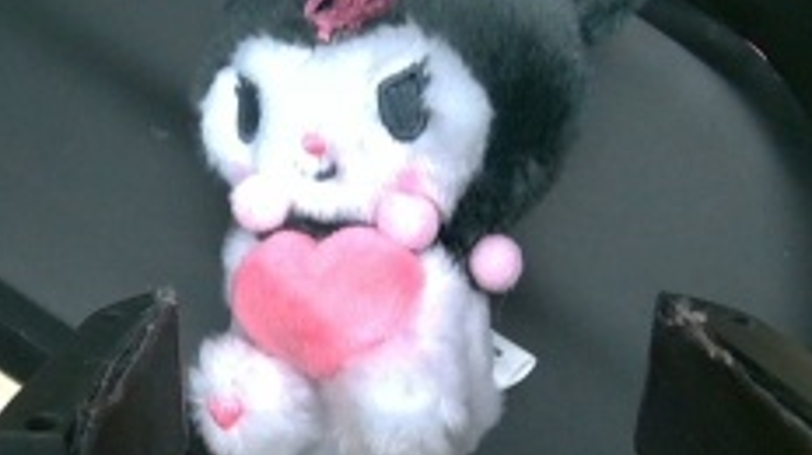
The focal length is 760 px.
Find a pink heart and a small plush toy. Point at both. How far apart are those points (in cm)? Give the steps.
Pink heart: pixel (327, 292), depth ≈ 12.3 cm
Small plush toy: pixel (425, 12), depth ≈ 12.5 cm
Difference across the image ≈ 4.9 cm
Depth difference = 12.5 − 12.3 = 0.2 cm
Total distance = √(difference across the image² + depth difference²) = √(4.9² + 0.2²) = 4.9 cm
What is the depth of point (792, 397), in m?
0.072
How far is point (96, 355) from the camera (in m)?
0.082
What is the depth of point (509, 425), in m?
0.172
